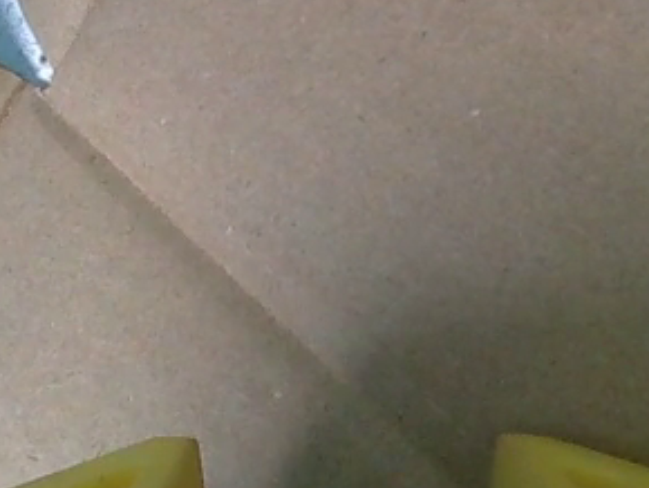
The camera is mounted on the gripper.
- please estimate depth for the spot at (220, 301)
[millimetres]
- Around 116 millimetres.
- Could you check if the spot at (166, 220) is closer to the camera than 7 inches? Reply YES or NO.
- YES
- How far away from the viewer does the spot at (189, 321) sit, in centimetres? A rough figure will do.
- The depth is 12 centimetres.
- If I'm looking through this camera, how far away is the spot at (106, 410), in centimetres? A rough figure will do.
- It's 13 centimetres away.
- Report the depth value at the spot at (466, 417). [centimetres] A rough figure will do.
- Approximately 10 centimetres.
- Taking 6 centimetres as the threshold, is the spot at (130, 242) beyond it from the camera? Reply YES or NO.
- YES
